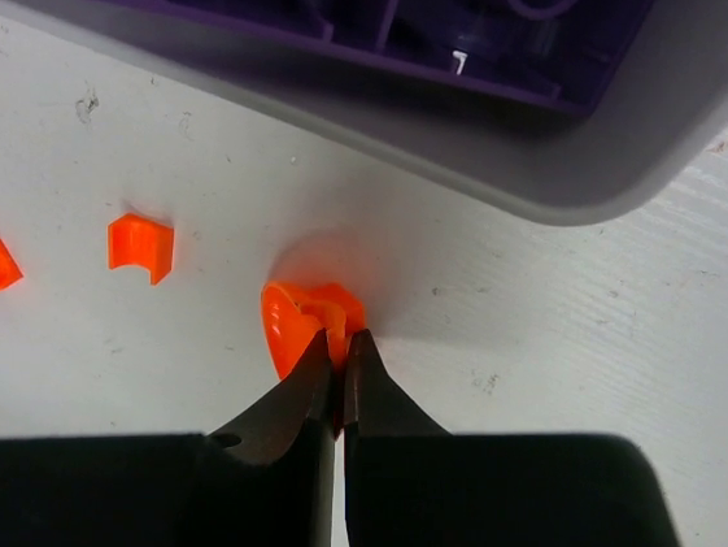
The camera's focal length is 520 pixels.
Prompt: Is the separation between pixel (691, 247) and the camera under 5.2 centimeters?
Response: No.

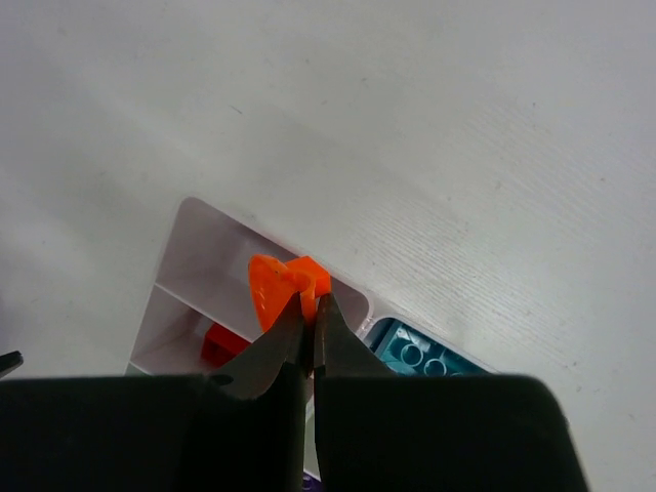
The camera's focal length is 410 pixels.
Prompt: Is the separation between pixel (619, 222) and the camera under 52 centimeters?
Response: Yes.

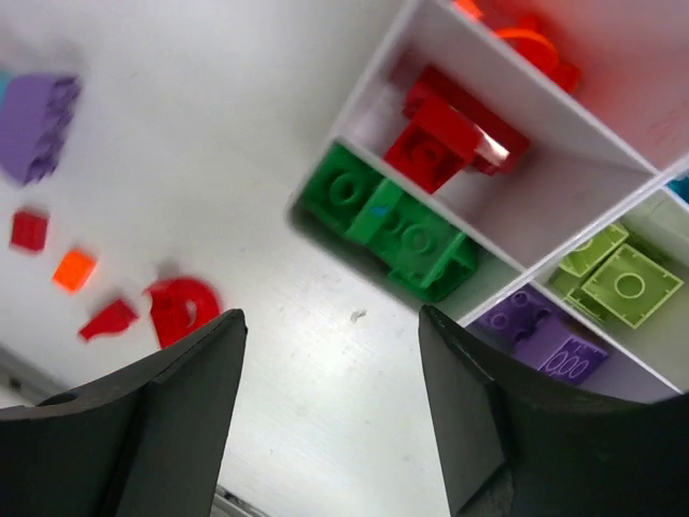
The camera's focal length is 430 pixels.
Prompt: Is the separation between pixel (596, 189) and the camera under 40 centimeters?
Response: Yes.

